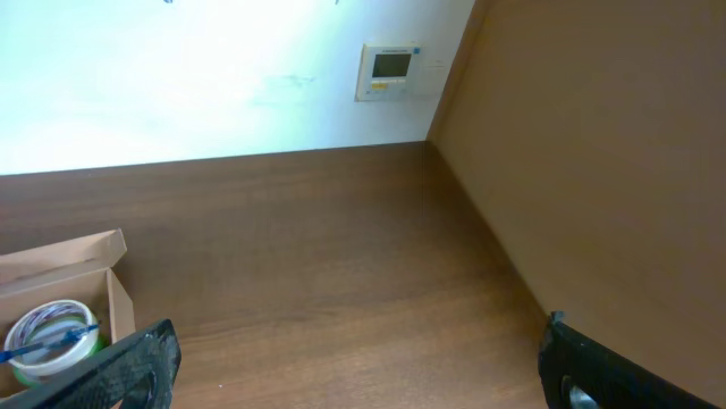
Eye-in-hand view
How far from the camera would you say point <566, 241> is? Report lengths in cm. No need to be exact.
62 centimetres.

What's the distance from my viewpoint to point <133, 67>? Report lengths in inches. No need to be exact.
25 inches.

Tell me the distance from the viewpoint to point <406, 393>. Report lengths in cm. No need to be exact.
54 centimetres.

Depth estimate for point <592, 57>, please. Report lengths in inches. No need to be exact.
21 inches.

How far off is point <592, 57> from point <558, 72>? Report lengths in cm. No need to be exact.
6 centimetres.

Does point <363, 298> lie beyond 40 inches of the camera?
No.

